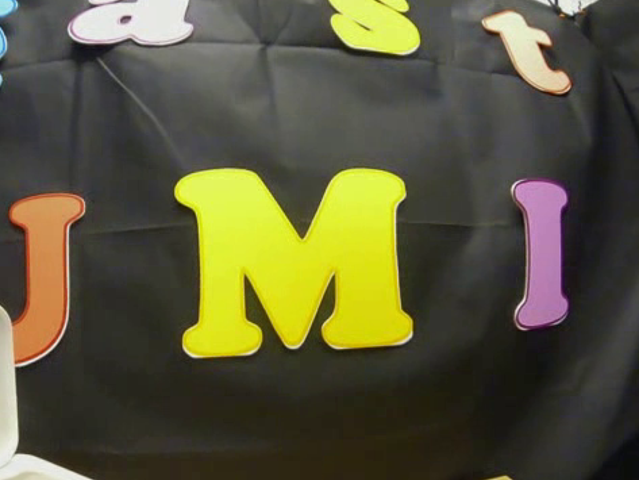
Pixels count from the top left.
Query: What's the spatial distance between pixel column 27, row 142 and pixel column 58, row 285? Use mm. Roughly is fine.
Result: Taking depth into account, pixel column 27, row 142 and pixel column 58, row 285 are 285 mm apart.
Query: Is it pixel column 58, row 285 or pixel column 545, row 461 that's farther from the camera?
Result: Of pixel column 58, row 285 and pixel column 545, row 461, the one with the larger depth is pixel column 545, row 461.
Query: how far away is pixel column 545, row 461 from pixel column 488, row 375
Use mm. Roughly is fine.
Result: Measured in 3D, the distance from pixel column 488, row 375 to pixel column 545, row 461 is 303 mm.
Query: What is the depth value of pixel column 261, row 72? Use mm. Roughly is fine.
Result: The camera's distance to pixel column 261, row 72 comes out to 692 mm.
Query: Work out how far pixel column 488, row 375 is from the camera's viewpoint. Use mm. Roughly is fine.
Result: The picture puts pixel column 488, row 375 at a depth of 689 mm.
